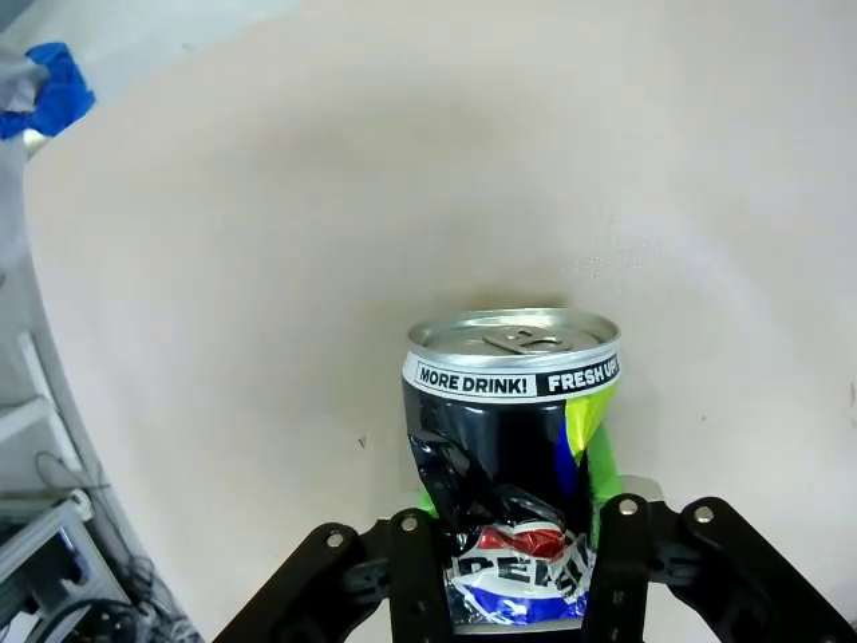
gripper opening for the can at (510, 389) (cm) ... 4.5
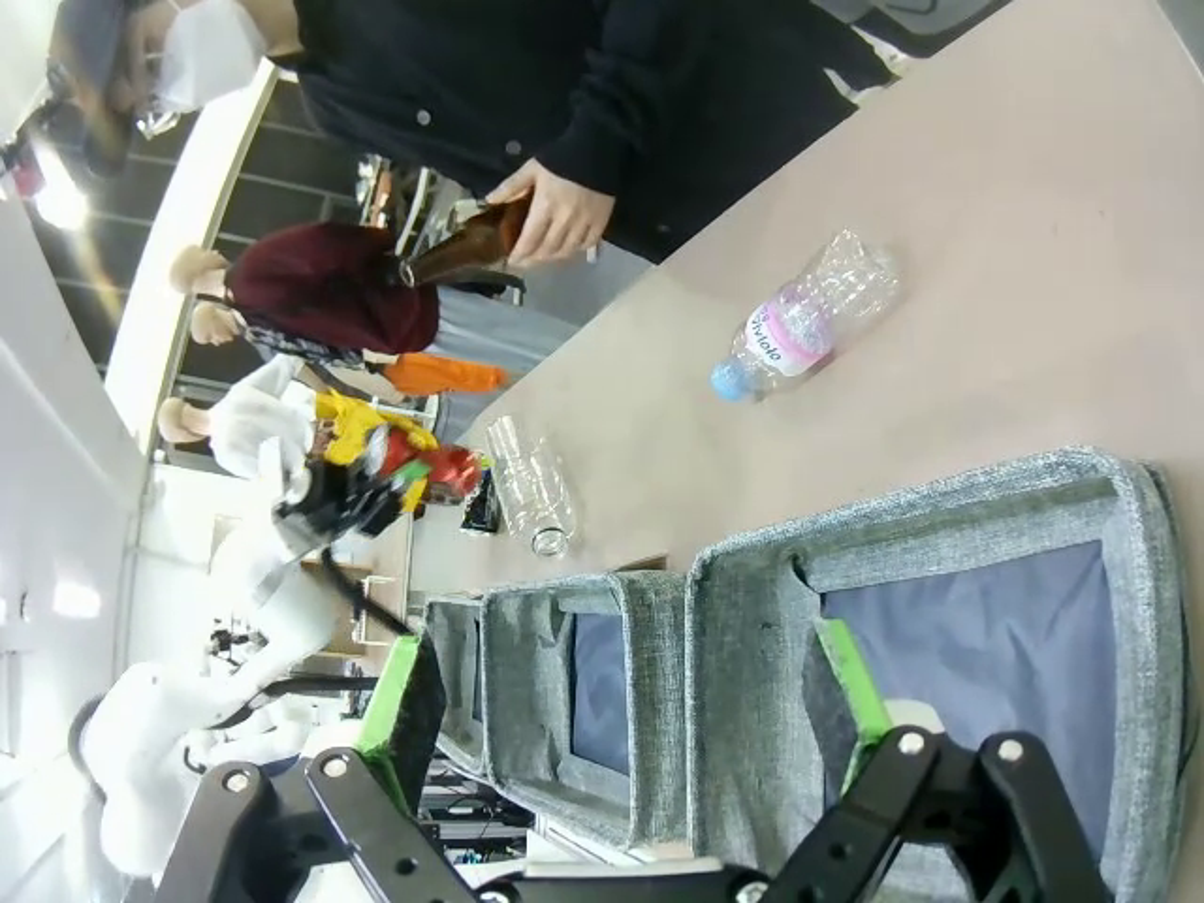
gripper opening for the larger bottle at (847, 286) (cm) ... 5.6
